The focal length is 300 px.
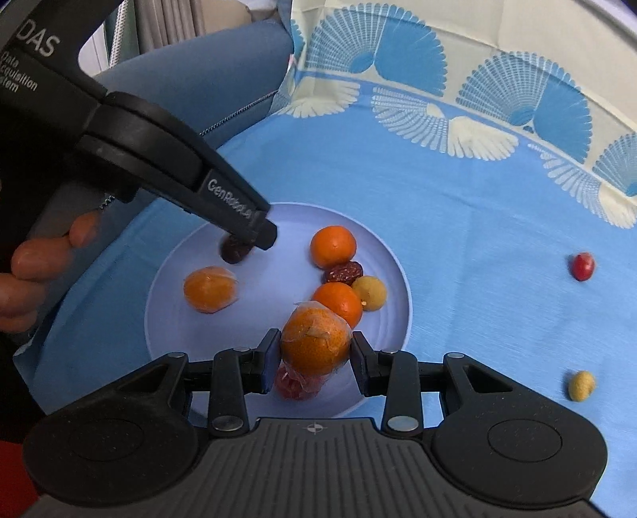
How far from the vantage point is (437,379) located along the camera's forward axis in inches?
3.44

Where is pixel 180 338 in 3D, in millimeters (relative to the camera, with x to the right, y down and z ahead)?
(-104, 54, 204)

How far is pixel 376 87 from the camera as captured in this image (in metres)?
0.463

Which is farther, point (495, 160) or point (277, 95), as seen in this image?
point (277, 95)

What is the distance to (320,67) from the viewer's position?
467 millimetres

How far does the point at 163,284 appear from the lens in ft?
0.713

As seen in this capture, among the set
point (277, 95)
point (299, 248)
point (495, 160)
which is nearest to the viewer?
point (299, 248)

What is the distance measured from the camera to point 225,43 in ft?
1.177

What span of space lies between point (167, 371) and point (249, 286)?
157 millimetres

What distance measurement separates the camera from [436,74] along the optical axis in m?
0.408

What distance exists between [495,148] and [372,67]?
0.839ft

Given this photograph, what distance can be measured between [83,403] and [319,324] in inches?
3.72

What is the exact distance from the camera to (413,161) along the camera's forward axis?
0.363 metres

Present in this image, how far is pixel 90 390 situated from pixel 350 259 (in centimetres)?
24.3

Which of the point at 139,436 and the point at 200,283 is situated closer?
the point at 139,436

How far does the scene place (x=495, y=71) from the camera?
0.355 meters

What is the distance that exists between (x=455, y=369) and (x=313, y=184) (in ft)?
0.937

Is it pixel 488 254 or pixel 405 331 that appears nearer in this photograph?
pixel 405 331

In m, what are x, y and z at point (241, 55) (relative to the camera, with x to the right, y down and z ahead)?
(-0.118, -0.330, 0.369)

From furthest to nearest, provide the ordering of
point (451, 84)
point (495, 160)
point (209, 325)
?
point (451, 84) → point (495, 160) → point (209, 325)

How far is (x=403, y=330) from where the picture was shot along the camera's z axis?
19.1 cm

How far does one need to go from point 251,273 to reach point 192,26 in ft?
3.047

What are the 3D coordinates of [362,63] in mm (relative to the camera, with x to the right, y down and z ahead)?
(82, -367, 442)
